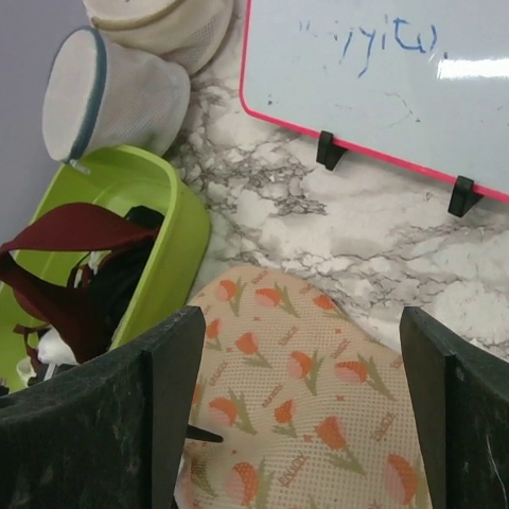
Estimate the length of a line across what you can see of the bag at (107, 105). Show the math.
True span ≈ 17.5 cm
Endpoints: (47, 85), (178, 129)
Span in the image = sqrt((178 - 47)^2 + (129 - 85)^2) = 138 px
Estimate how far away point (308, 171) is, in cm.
48.3
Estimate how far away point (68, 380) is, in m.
0.087
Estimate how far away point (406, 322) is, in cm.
14.2
